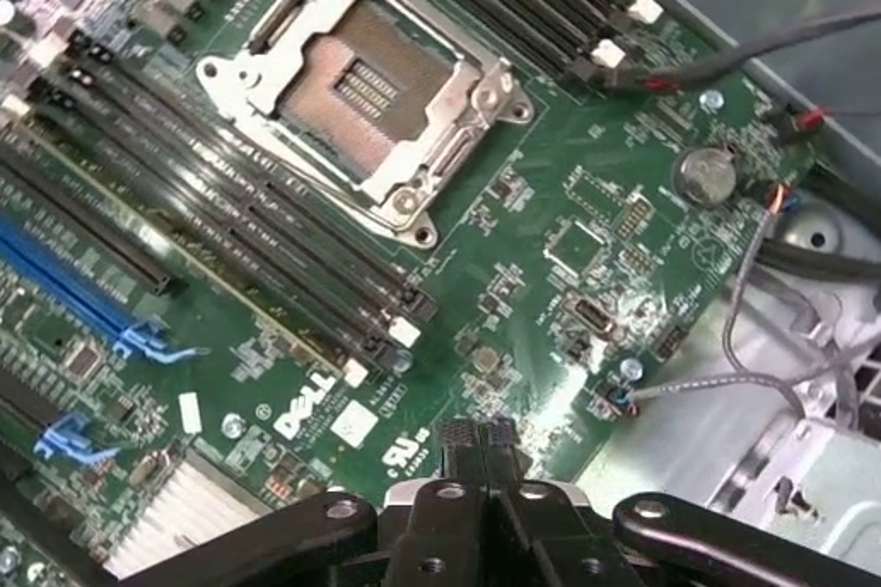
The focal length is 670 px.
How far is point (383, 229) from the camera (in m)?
0.235
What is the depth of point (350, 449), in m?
0.235
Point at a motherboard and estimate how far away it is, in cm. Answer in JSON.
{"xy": [284, 185], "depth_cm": 23.2}
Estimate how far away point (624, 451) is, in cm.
24.7
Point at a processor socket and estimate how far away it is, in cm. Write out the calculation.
Position in the image: (355, 82)
Endpoints: (268, 14), (461, 164)
Size in the image = √((461 - 268)² + (164 - 14)²) = 244 px
True size ≈ 8.4 cm
Distance = focal length × true size / size in the image = 670 × 8.4 / 244 = 23.1 cm
